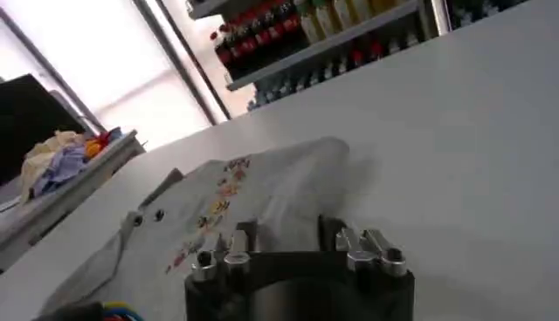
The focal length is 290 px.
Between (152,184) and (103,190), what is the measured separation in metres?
0.225

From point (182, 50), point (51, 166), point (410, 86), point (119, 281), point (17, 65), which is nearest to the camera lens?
point (119, 281)

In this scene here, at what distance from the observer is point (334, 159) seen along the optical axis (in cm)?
26.4

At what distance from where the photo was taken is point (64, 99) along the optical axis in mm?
2676

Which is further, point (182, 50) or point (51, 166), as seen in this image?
point (182, 50)

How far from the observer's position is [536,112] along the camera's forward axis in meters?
0.228

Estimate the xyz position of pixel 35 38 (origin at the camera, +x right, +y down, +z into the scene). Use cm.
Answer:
(-205.7, -105.8, 238.3)

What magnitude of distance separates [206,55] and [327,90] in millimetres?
1819

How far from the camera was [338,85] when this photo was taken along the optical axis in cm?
48.5

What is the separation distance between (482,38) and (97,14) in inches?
101.16

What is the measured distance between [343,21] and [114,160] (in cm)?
108.7

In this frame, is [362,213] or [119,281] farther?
[119,281]

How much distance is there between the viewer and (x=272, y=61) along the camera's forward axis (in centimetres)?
129.3

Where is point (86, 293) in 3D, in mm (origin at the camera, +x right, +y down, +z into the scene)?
(-213, 138, 310)

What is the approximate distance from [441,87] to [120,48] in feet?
8.285

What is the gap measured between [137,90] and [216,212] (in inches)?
99.17

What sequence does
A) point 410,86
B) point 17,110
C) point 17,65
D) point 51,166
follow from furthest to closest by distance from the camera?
point 17,65 → point 17,110 → point 51,166 → point 410,86

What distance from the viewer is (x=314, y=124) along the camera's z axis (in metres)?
0.407

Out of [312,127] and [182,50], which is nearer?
[312,127]

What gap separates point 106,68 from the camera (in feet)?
7.787

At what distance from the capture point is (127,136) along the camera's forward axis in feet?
4.124

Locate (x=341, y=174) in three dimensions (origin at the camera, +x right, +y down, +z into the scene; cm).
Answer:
(5.6, 0.9, 28.1)

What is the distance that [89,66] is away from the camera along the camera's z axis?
7.898ft
